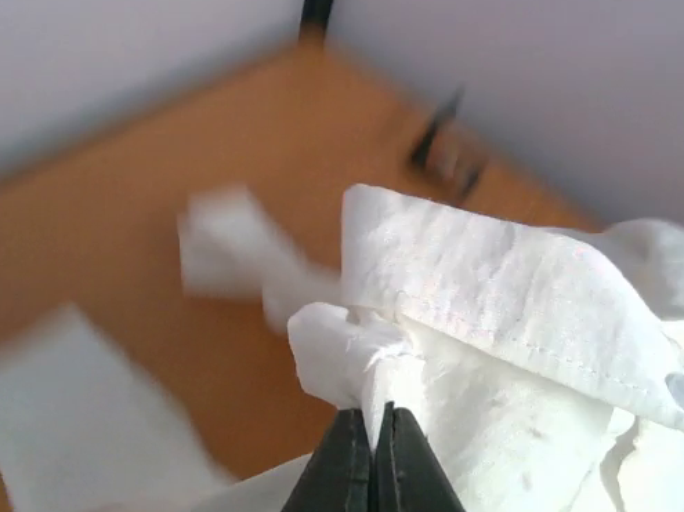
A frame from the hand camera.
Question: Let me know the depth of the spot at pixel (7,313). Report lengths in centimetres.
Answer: 41.8 centimetres.

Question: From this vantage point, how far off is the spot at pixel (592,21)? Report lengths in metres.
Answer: It's about 0.550 metres away.

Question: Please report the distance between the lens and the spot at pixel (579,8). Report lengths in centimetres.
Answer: Looks like 55.0 centimetres.

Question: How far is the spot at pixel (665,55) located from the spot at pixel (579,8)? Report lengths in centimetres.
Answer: Somewhere around 9.9 centimetres.

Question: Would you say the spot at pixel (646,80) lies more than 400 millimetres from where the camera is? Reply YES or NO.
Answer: YES

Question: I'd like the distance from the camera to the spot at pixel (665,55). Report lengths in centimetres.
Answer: Close to 52.6 centimetres.

